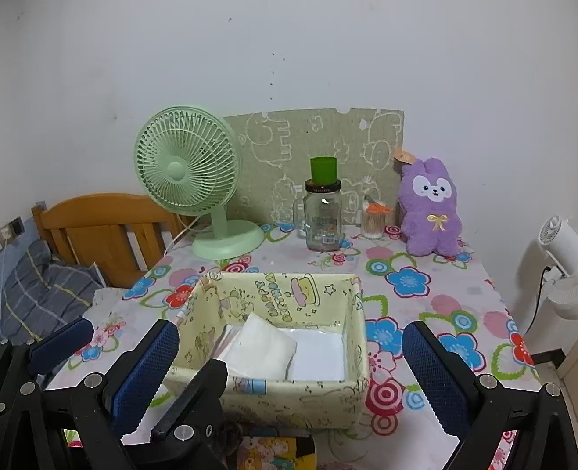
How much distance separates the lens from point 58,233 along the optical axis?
873 mm

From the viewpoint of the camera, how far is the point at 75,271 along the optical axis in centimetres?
78.8

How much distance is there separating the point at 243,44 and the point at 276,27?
87 mm

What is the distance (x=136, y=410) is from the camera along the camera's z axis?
6.7 centimetres

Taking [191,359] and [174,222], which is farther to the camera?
[174,222]

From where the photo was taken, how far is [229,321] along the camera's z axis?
35.7 cm

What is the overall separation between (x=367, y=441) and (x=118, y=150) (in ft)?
2.942

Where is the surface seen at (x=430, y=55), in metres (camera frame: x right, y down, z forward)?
(0.312, -0.403, 0.441)

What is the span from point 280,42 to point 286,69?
0.070 m

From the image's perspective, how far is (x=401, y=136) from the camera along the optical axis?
54.6cm

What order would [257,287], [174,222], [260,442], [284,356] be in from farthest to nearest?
[174,222], [257,287], [284,356], [260,442]

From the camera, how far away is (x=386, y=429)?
0.699ft

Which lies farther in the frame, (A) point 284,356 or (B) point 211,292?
(B) point 211,292

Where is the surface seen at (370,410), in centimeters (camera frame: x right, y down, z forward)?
(8.8, 18.9, 23.8)

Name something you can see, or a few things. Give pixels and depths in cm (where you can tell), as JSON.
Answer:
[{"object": "white fan", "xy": [576, 262]}, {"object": "white soft packet", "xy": [261, 348], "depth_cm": 28.2}, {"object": "pale yellow cartoon-print fabric basket", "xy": [292, 401], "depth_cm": 19.3}, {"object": "yellow cartoon pouch", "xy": [274, 457], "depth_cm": 18.3}, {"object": "purple plush rabbit", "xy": [432, 208], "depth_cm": 48.2}]

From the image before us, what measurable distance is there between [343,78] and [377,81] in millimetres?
75

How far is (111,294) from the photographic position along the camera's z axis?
0.622 meters

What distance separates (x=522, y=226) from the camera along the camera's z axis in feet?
1.822
